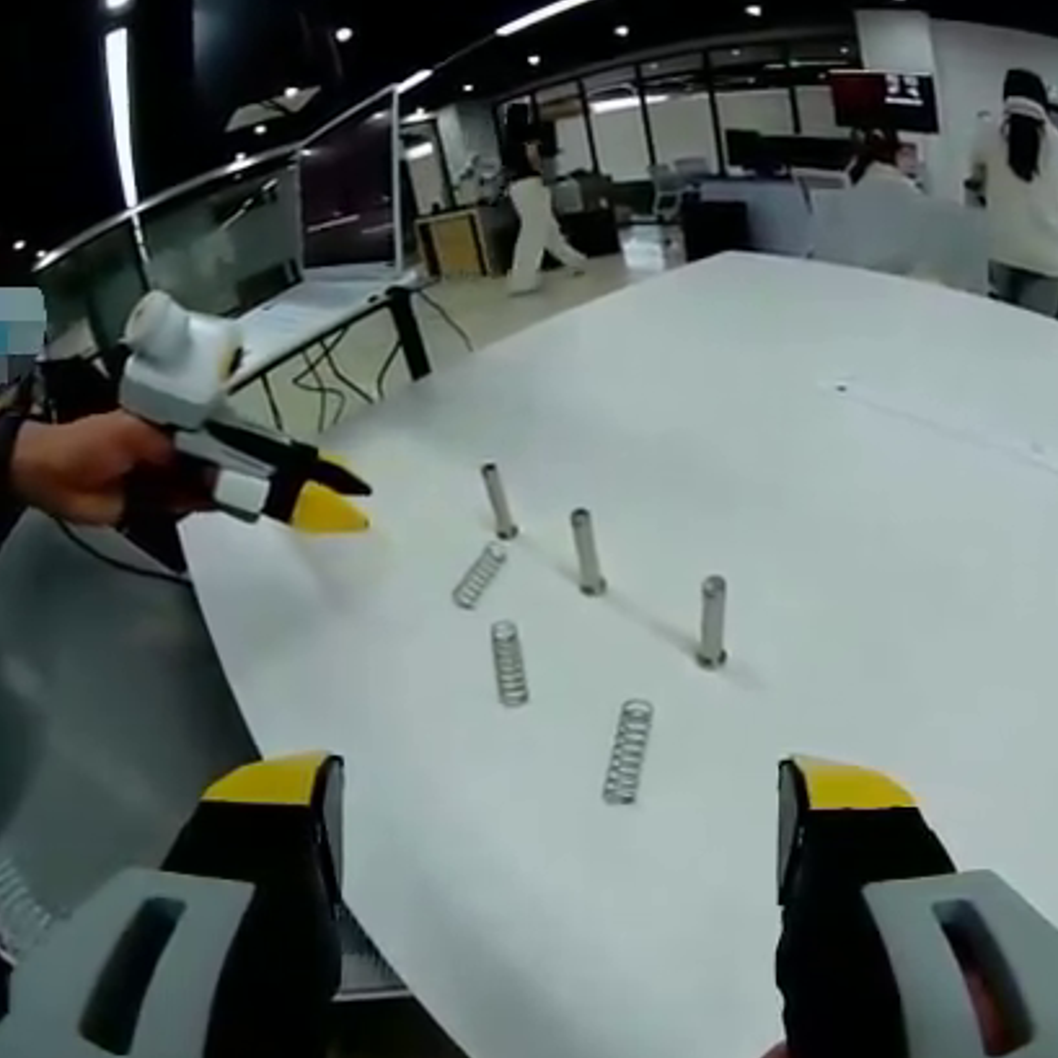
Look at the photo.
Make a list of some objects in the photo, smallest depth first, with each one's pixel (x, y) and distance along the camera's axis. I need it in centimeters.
- metal spring: [622, 779]; 23.8 cm
- metal bolt: [710, 653]; 27.6 cm
- metal spring: [510, 676]; 29.9 cm
- metal bolt: [591, 578]; 33.5 cm
- metal spring: [492, 557]; 38.8 cm
- computer monitor: [353, 197]; 58.4 cm
- computer monitor: [754, 151]; 407.7 cm
- gray chair: [668, 187]; 455.1 cm

